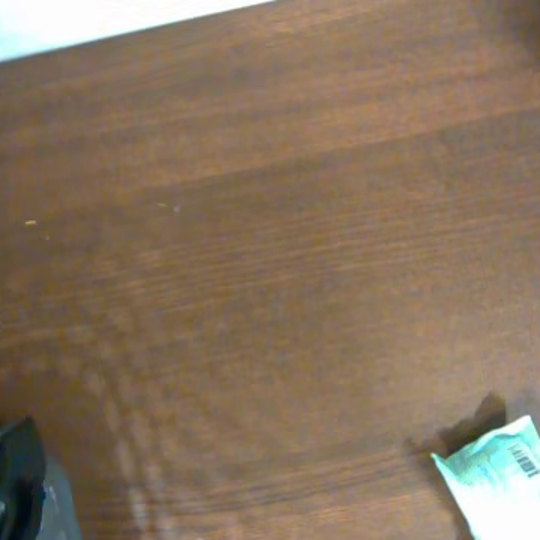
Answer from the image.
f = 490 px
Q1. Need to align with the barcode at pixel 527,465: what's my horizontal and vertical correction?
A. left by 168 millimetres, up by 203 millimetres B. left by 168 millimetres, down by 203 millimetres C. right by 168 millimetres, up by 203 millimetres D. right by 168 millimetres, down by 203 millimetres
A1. D.

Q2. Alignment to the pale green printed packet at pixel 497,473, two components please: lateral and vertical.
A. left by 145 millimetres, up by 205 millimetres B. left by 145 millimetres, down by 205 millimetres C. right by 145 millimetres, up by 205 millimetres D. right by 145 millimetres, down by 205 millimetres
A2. D.

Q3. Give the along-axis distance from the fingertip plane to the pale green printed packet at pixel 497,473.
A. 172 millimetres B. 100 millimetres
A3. A.

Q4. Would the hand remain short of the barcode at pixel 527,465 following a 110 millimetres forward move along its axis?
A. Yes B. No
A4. A.

